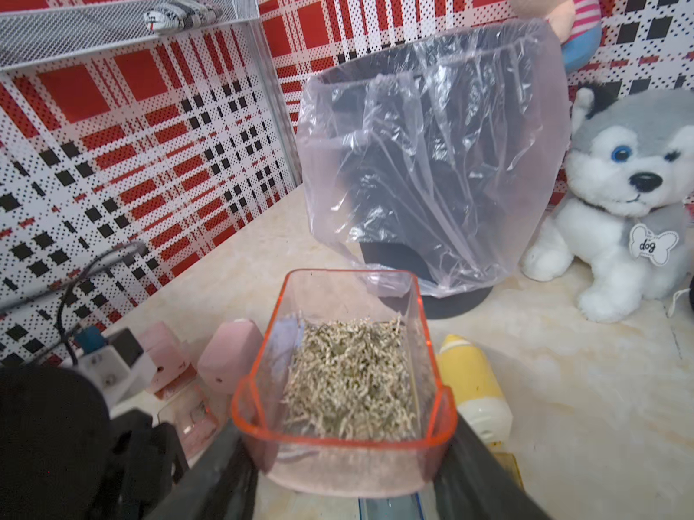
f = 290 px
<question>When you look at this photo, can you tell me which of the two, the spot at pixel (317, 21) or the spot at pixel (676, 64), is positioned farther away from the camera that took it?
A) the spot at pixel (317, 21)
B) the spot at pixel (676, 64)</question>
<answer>A)</answer>
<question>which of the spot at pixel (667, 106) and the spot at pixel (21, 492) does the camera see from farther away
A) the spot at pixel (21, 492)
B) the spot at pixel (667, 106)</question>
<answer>B)</answer>
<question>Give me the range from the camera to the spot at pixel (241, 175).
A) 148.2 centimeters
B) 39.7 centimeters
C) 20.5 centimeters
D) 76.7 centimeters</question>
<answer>D)</answer>
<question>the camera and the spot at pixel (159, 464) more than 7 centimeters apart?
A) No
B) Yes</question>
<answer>B)</answer>
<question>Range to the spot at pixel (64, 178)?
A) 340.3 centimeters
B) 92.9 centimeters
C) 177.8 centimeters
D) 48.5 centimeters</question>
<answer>D)</answer>
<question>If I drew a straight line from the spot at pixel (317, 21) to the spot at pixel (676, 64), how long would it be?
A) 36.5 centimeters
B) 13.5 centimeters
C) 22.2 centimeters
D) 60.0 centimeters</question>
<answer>D)</answer>
